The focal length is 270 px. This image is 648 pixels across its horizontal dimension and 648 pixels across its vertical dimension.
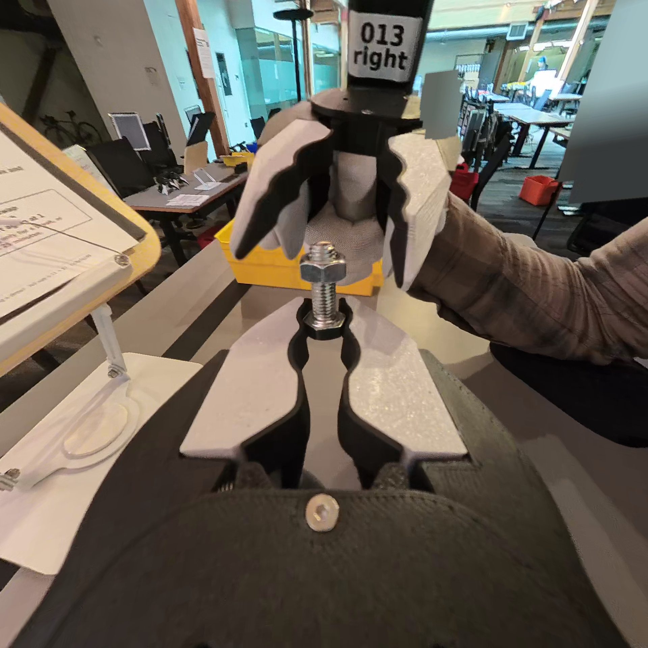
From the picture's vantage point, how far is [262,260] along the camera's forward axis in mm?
482

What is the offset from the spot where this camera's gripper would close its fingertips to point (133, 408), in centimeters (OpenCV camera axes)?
(-23.3, 11.3, 18.9)

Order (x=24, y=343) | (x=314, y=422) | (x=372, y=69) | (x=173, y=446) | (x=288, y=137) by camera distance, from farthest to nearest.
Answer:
(x=314, y=422) > (x=24, y=343) > (x=372, y=69) > (x=288, y=137) > (x=173, y=446)

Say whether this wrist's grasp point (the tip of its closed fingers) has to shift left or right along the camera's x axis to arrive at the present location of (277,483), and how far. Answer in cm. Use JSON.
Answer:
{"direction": "left", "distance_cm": 4.6}

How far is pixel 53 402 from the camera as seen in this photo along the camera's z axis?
352mm

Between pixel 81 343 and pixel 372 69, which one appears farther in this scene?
pixel 81 343

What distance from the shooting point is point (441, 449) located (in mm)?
63

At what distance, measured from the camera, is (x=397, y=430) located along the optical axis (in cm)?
6.7

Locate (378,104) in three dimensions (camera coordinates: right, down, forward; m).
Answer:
(0.031, -0.126, 0.156)

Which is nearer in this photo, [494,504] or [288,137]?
[494,504]

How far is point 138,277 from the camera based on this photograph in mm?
287

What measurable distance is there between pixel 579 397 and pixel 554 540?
362mm

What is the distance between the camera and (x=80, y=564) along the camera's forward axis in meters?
0.046

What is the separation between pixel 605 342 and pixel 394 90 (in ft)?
1.114

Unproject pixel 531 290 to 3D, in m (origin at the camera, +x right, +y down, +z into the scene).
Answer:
(0.212, -0.034, 0.278)

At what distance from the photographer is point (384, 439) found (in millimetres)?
65

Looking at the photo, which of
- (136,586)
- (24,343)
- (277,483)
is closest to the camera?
(136,586)

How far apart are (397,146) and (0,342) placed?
0.273 metres

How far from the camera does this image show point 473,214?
256 millimetres

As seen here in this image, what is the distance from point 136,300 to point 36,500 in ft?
8.580

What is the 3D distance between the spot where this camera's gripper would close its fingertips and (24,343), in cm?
22.4

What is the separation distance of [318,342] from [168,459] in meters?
0.353

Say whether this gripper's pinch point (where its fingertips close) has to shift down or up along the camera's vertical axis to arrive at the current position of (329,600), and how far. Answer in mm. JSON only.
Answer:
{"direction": "down", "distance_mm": 51}

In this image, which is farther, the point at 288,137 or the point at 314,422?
the point at 314,422

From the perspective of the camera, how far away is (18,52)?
15.583 ft

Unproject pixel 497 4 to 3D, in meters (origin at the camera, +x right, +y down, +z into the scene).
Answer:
(3.161, -5.799, 4.940)

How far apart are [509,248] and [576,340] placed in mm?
138
